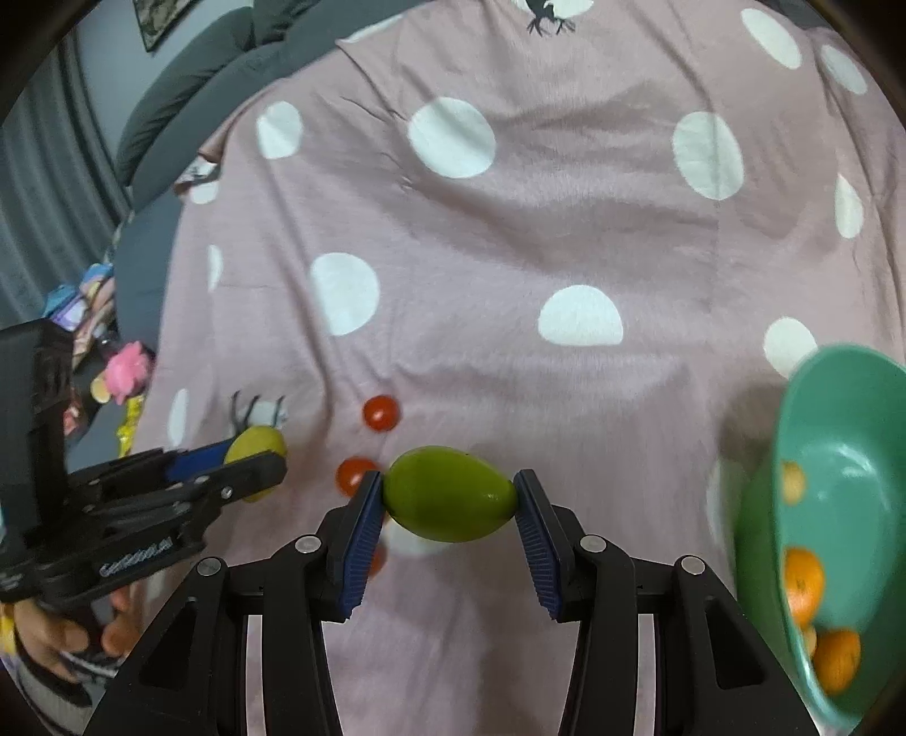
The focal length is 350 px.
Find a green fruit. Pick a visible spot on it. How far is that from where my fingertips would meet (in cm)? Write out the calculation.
Where the fingertips would meet: pixel (454, 484), depth ≈ 12.9 cm
Green fruit: pixel (445, 494), depth ≈ 10.5 cm
Ahead = object depth - fingertip depth = 10.5 - 12.9 = -2.4 cm
Right of the fingertips ≈ -0.3 cm
Down from the fingertips ≈ -0.3 cm
Total distance = sqrt(ahead^2 + right^2 + down^2) = sqrt((-2.4)^2 + (-0.3)^2 + (-0.3)^2) = 2.4 cm
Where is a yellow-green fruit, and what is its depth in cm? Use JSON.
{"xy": [256, 440], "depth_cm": 16.5}
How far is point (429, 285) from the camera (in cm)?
27.7
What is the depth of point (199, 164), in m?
0.316
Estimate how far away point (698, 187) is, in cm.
18.1
